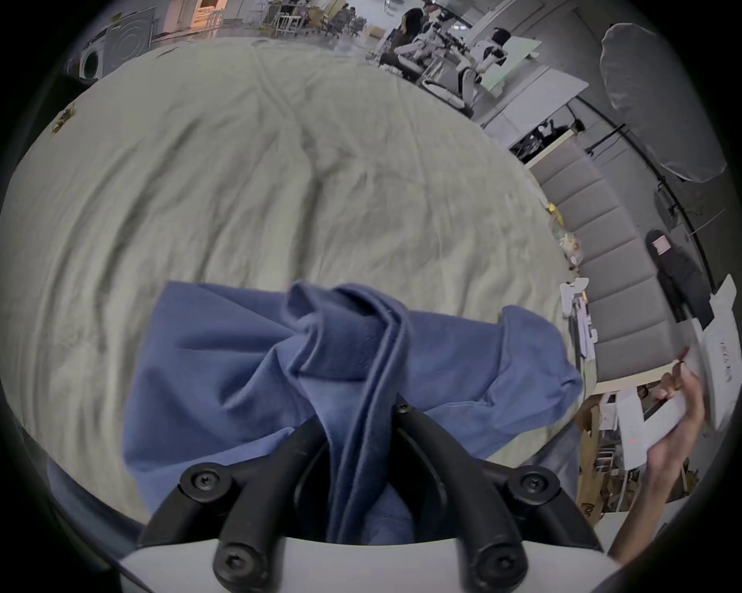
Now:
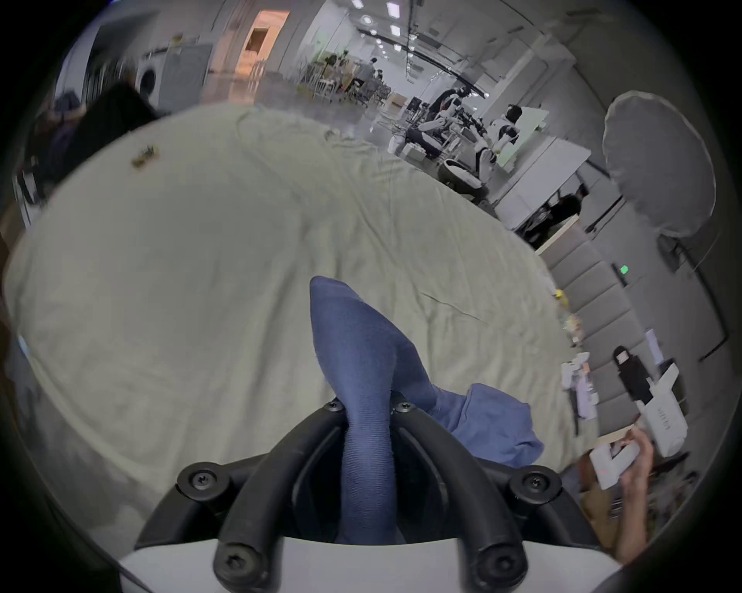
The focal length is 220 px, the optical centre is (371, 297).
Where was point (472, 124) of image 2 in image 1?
[453, 44]
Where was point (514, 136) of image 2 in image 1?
[500, 58]
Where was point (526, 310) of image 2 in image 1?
[511, 206]
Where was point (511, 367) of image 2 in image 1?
[490, 266]
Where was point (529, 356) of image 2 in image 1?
[518, 260]
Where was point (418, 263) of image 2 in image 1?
[327, 116]
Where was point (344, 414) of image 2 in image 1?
on the gripper
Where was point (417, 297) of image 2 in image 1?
[307, 145]
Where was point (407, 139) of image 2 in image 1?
[382, 62]
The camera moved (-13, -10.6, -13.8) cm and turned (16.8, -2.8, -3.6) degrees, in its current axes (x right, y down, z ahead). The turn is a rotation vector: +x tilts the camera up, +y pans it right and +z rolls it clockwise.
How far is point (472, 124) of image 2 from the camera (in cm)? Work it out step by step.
Same point in image 1: (453, 44)
Lens distortion: too large to triangulate
Depth ≈ 197.4 cm
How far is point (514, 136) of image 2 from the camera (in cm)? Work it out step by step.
Same point in image 1: (500, 58)
Lens distortion: too large to triangulate
Depth ≈ 181.0 cm
